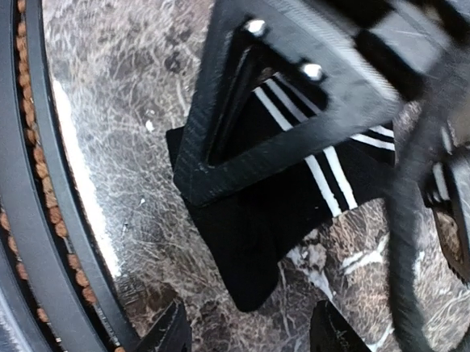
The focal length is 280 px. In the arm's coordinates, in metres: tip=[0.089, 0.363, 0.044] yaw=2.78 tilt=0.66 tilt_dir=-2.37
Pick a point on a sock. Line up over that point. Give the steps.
Sock: at (250, 228)
Spot straight below the gripper: (229, 311)
Gap right in the picture ≈ 0.009 m
Gap up in the picture ≈ 0.041 m
Picture right, in the arm's axes = (cos(yaw), sin(yaw)) = (cos(2.78), sin(2.78)) = (-0.935, 0.354)
Picture up, in the arm's axes = (-sin(yaw), cos(yaw)) = (-0.354, -0.935)
Move = gap right · picture right + gap up · picture up = 0.009 · (-0.935, 0.354) + 0.041 · (-0.354, -0.935) = (-0.023, -0.035) m
Target = tip + move = (0.089, 0.363) + (-0.023, -0.035) = (0.066, 0.328) m
Length of the move = √((-0.023)² + (-0.035)²) = 0.042 m
Lined up to begin with (within 0.02 m)? 0.042 ≥ 0.02, so no
